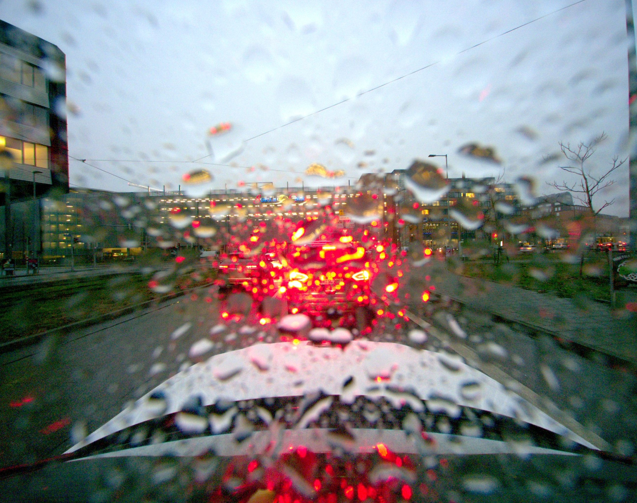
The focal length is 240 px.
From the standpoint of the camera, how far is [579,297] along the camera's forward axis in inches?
240

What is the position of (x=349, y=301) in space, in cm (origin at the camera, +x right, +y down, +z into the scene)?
(53, 102, 479)

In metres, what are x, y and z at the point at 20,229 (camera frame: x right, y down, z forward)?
(-36.67, -2.49, 28.90)

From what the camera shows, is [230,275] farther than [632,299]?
Yes

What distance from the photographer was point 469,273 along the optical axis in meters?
11.7

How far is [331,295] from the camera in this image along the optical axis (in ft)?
15.7

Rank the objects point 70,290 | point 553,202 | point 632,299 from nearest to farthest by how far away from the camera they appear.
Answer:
point 632,299, point 553,202, point 70,290

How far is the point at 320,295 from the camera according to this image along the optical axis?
477cm

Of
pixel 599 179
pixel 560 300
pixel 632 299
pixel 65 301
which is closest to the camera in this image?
pixel 632 299

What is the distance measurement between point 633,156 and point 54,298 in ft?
53.2

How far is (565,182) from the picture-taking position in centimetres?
872

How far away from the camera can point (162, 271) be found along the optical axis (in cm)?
2008

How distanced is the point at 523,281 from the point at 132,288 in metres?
15.1

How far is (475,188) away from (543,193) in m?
5.78

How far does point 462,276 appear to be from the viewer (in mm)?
10946

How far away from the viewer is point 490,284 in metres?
8.55

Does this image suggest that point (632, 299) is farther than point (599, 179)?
No

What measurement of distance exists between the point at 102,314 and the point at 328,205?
23197 millimetres

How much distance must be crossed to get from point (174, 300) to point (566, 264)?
20.0 meters

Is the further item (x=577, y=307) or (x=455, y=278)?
(x=455, y=278)

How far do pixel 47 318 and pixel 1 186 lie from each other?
102ft

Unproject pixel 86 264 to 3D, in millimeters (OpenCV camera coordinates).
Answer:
(-44458, 2759, 44771)

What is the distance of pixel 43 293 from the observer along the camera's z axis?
9.35 m
